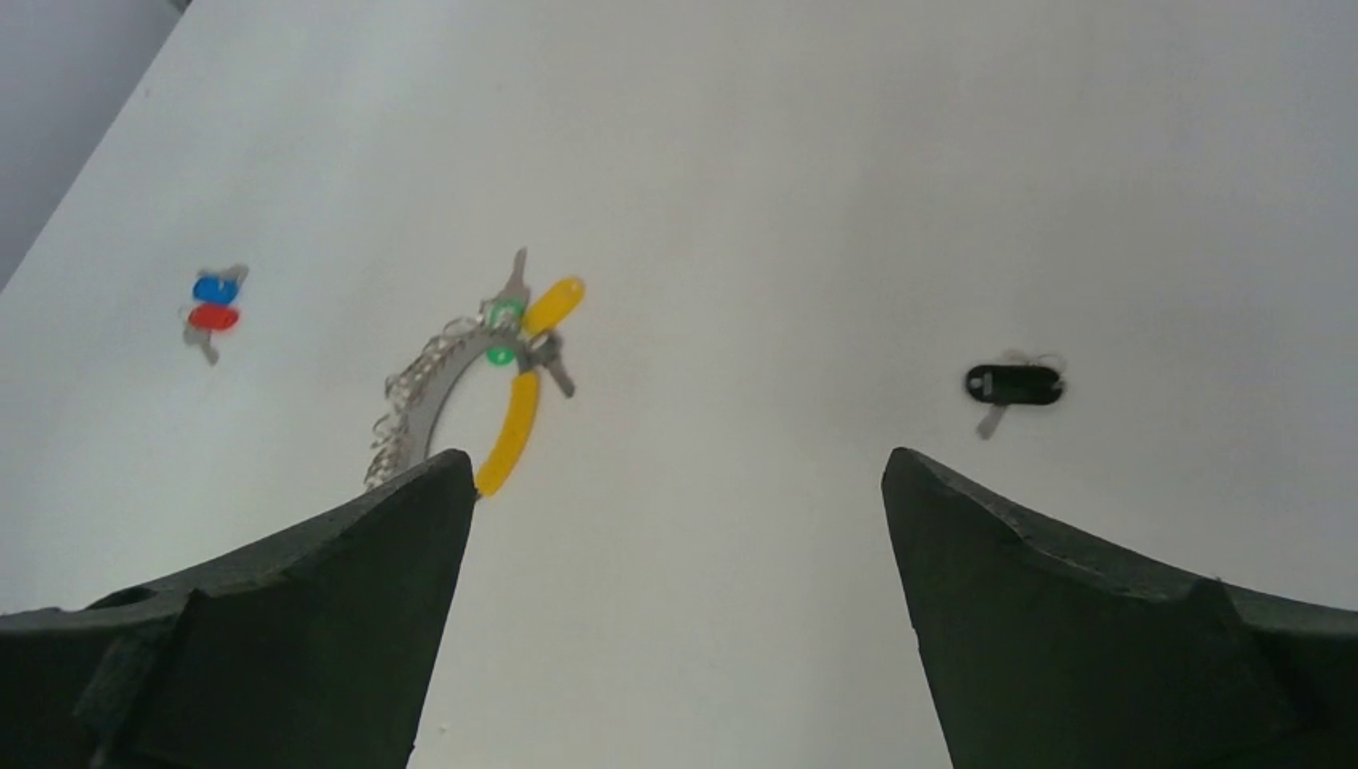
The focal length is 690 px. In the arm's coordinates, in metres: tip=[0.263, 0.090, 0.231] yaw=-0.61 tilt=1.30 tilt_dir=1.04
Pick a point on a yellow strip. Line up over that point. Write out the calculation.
Yellow strip: pixel (497, 465)
Going straight down, the gripper lands at: (797, 585)
Offset right in the picture ≈ -0.178 m
Offset up in the picture ≈ 0.077 m
Picture right, in the arm's axes = (cos(yaw), sin(yaw)) = (cos(-0.61), sin(-0.61)) = (0.820, -0.573)
Picture up, in the arm's axes = (-sin(yaw), cos(yaw)) = (0.573, 0.820)
Move = offset right × picture right + offset up × picture up = -0.178 × (0.820, -0.573) + 0.077 × (0.573, 0.820) = (-0.102, 0.165) m
New position = tip + move = (0.263, 0.090) + (-0.102, 0.165) = (0.161, 0.255) m
Distance to move = √((-0.102)² + 0.165²) = 0.194 m
Lined up to begin with (within 0.02 m)? 0.194 ≥ 0.02, so no
